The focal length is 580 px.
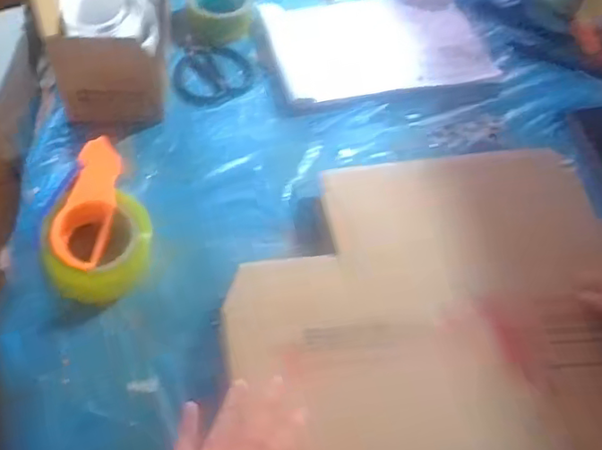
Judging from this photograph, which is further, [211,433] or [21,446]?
[21,446]

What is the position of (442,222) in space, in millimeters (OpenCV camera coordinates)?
(133, -4, 609)

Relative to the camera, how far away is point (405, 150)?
2.417 ft

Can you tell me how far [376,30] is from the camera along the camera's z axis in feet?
2.708

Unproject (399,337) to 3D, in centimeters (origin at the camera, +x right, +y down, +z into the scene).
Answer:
(8.5, 10.3, 56.6)

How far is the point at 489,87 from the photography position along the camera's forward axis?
82.2 cm

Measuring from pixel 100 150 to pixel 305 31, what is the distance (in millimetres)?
375

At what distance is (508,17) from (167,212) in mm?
623

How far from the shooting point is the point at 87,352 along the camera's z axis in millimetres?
556

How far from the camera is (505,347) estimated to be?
0.572m

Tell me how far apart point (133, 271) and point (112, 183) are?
0.096 meters

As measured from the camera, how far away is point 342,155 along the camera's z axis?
0.743 meters

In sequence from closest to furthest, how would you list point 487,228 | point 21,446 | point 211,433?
point 211,433, point 21,446, point 487,228

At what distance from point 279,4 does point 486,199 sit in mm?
419

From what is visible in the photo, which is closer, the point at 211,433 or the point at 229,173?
the point at 211,433

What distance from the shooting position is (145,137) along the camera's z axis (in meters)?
0.687

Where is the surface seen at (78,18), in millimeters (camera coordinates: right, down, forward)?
(-283, -264, 693)

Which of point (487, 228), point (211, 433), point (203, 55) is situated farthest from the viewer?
point (203, 55)

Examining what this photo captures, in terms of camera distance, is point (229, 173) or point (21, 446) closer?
point (21, 446)

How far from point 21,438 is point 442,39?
0.705 meters

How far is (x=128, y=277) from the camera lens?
1.878ft

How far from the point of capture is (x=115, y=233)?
0.574 meters

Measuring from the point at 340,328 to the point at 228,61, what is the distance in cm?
41.2
